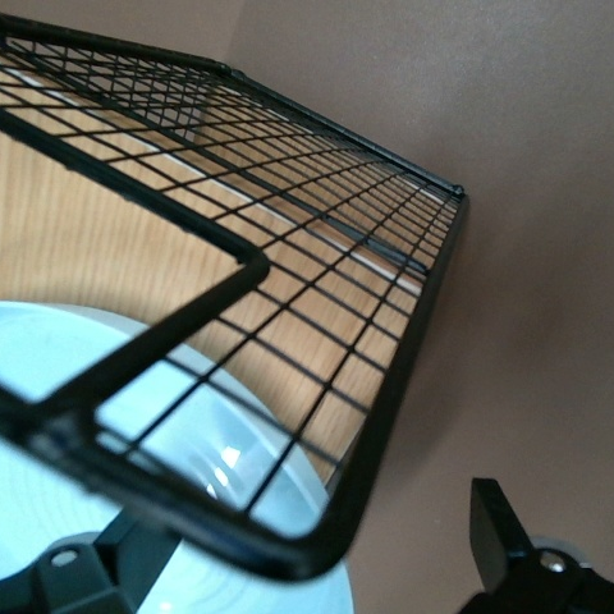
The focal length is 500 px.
Only counting the approach direction, the plate at [1, 513] is forward of the fingertip plane by 70 millimetres.
To be in line with the plate at [1, 513], the fingertips should slide 163 millimetres to the left.
For the jaws to point directly at the plate at [1, 513], the camera frame direction is down.
